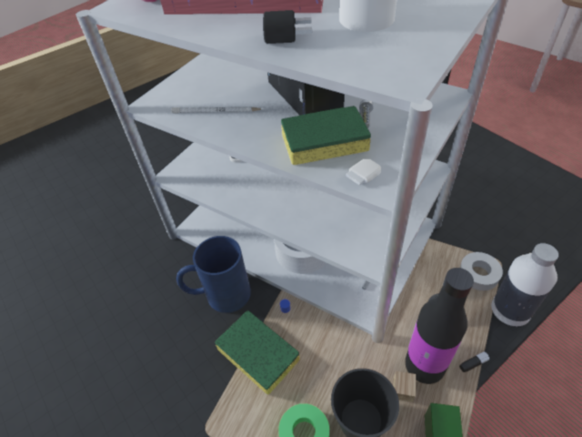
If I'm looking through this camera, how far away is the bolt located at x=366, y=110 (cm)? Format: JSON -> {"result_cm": 58.9}
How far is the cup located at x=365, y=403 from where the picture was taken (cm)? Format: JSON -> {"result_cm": 63.1}
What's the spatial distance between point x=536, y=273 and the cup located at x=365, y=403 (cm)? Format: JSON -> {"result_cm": 30.2}
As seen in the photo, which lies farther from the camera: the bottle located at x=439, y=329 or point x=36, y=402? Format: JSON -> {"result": "point x=36, y=402"}
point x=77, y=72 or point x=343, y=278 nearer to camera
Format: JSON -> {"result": "point x=343, y=278"}
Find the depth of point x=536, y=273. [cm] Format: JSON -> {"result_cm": 61.4}
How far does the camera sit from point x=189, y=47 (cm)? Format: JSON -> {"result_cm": 48.4}
